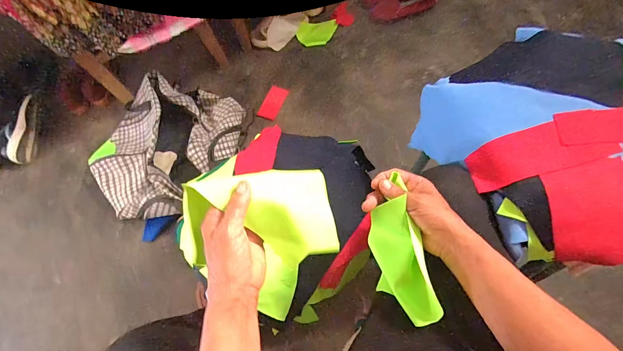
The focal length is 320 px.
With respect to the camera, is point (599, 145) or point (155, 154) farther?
point (155, 154)

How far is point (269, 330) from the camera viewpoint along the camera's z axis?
581 mm

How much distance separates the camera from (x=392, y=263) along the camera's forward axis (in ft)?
1.38

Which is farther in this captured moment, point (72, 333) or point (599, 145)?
point (72, 333)

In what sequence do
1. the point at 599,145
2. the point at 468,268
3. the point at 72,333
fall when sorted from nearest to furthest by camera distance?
1. the point at 468,268
2. the point at 599,145
3. the point at 72,333

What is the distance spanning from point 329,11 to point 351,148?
773mm

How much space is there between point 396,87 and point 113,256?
3.328ft

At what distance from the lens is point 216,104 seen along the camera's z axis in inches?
41.37

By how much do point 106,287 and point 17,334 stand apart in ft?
0.81

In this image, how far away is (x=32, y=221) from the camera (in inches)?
39.69

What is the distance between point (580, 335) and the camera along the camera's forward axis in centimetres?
30.9

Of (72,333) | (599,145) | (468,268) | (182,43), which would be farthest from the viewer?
(182,43)

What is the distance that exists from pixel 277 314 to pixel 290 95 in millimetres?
747

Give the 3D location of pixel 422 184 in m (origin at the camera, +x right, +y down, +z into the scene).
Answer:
(0.142, 0.012, 0.416)

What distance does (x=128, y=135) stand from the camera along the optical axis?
3.401 feet

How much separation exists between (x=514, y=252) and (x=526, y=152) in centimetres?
13.2

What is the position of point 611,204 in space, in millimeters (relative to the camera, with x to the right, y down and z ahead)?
(361, 35, 390)

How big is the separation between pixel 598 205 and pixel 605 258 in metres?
0.07

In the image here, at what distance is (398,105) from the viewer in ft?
3.40

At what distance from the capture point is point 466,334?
37.9 centimetres

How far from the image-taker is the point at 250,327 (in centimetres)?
32.5

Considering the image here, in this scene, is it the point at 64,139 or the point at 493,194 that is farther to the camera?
the point at 64,139

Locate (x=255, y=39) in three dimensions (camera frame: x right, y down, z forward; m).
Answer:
(-0.198, -0.485, 1.162)
